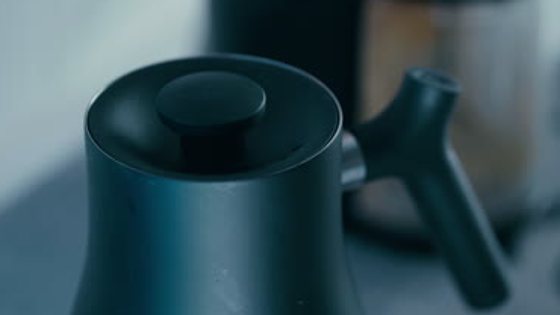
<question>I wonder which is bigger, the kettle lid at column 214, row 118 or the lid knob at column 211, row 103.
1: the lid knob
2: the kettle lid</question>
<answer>2</answer>
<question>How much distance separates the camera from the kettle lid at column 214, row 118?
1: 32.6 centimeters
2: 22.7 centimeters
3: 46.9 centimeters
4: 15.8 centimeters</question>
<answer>3</answer>
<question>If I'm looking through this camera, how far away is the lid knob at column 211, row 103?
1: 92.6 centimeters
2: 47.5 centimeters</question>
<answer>2</answer>
